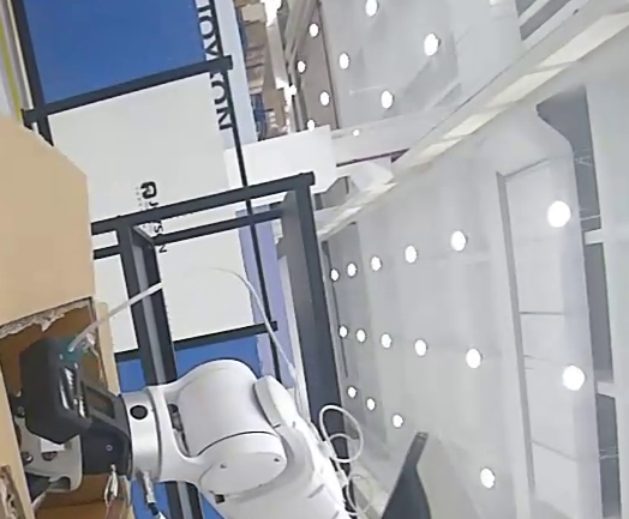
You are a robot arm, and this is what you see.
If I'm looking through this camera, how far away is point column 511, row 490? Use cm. Around 546.4cm
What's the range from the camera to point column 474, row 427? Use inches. Around 229.9in
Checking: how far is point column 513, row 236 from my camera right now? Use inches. Around 216.3in
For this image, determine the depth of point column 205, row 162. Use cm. Around 332.3cm
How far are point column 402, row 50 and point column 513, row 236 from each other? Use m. Around 1.827m
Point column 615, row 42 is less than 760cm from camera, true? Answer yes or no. Yes
